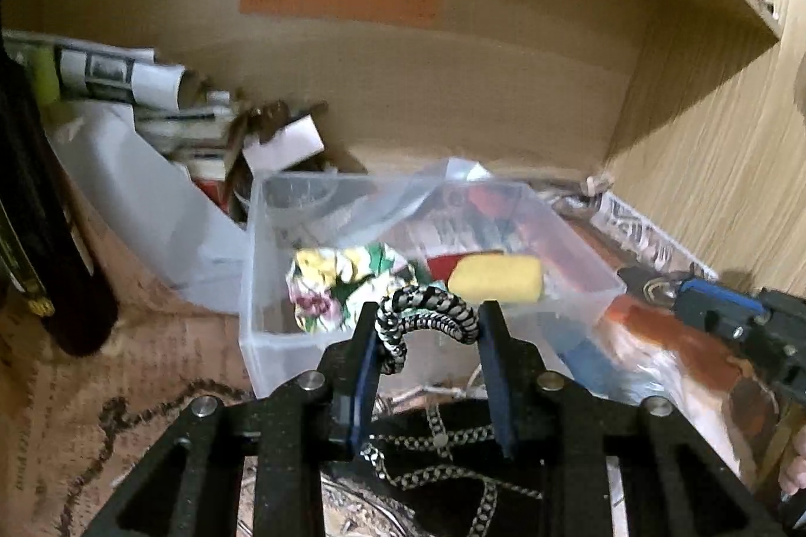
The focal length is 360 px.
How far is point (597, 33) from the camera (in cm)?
40.2
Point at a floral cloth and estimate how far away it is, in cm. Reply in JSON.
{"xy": [329, 283], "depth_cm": 22.3}
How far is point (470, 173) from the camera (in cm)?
46.7
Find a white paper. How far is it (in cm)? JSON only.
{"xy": [296, 142], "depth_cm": 30.6}
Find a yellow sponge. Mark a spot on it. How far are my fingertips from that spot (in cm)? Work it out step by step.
Where the fingertips would meet: pixel (430, 315), depth ≈ 13.1 cm
Yellow sponge: pixel (480, 277), depth ≈ 24.7 cm
Forward = object depth - fingertip depth = 24.7 - 13.1 = 11.6 cm
Right of the fingertips ≈ 3.4 cm
Down from the fingertips ≈ 0.5 cm
Straight-line distance = √(forward² + right² + down²) = √(11.6² + 3.4² + 0.5²) = 12.1 cm
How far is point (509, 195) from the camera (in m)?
0.361
